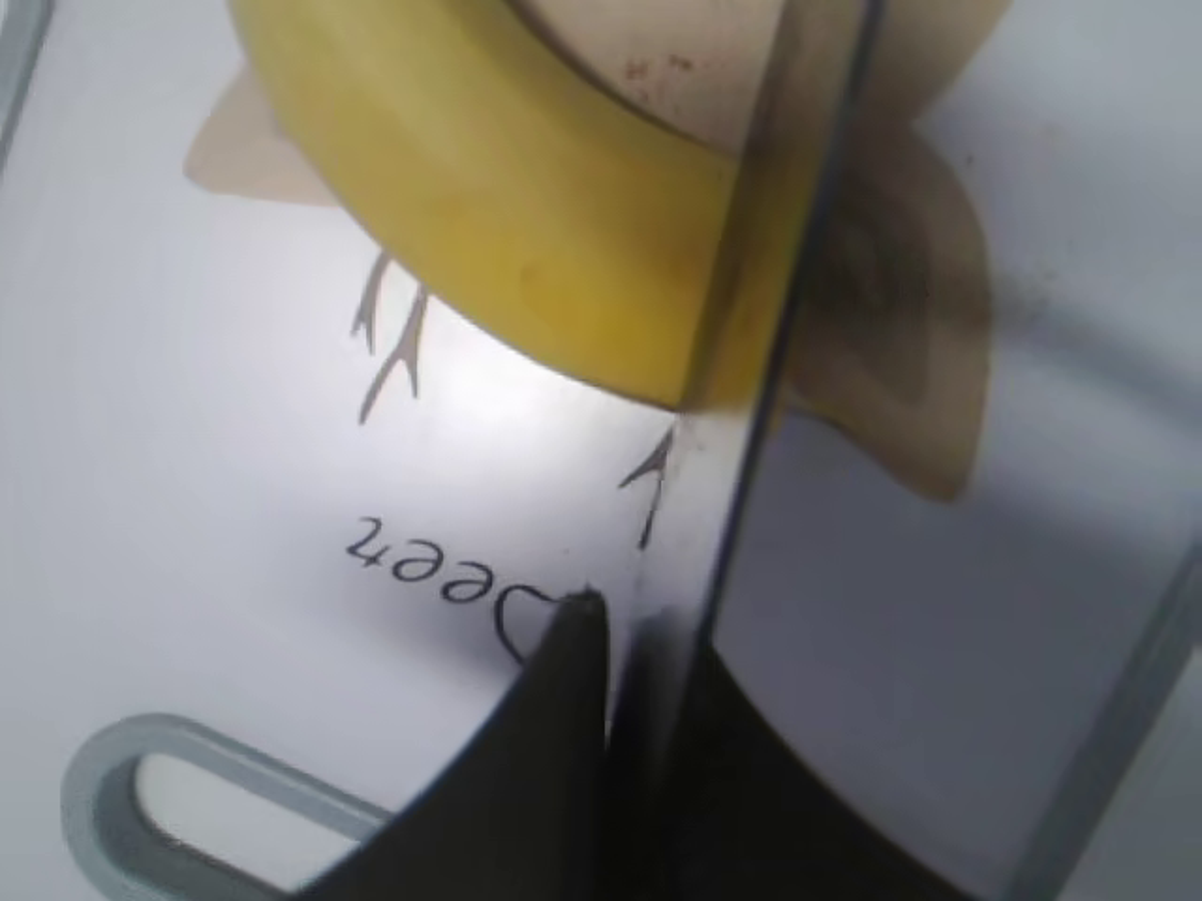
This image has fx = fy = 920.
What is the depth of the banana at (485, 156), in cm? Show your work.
Physical size ≈ 3.5 cm
Edges: (409, 267), (555, 57)
Size in pixels = sqrt((555 - 409)^2 + (267 - 57)^2) = 256 px
Distance = focal length * physical size / size in pixels = 920 * 3.5 / 256 = 12.6 cm
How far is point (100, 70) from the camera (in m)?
0.154
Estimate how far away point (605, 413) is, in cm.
15.2
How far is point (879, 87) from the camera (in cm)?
14.2
